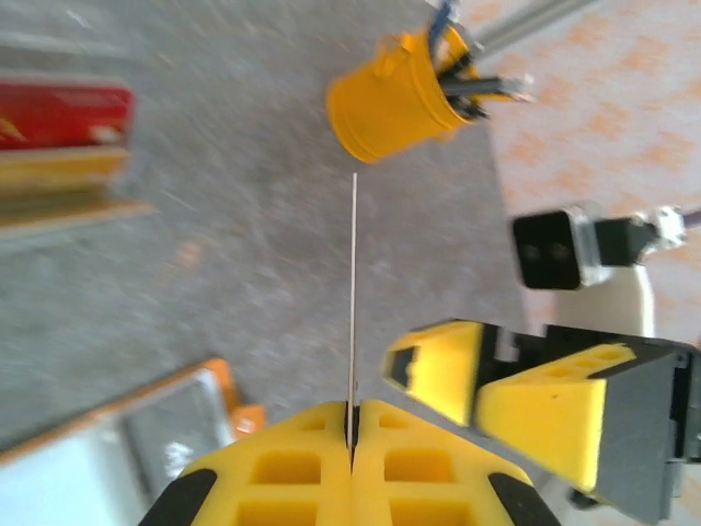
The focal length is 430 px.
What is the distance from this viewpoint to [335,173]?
16.32 inches

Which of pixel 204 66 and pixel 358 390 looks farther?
pixel 358 390

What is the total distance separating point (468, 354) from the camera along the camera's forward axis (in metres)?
0.234

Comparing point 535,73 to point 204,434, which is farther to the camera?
point 535,73

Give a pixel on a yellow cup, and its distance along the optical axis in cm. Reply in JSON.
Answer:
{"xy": [389, 104], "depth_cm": 37.9}

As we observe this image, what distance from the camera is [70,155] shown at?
0.660 feet

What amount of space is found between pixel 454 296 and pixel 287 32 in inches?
13.68

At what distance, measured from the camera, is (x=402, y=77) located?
35.9 cm

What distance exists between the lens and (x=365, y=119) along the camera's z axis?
40.1 cm

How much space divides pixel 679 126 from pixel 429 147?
34.9cm

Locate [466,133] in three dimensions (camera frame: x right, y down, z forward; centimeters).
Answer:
(18.1, -19.6, 64.3)

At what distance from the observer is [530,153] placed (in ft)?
2.346

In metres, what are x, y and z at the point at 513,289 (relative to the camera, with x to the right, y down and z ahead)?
(0.263, 0.040, 0.674)

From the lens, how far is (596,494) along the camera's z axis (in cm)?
13.4

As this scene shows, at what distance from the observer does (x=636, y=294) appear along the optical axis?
200mm

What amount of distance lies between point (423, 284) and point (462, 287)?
91mm

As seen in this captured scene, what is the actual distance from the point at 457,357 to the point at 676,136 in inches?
22.68
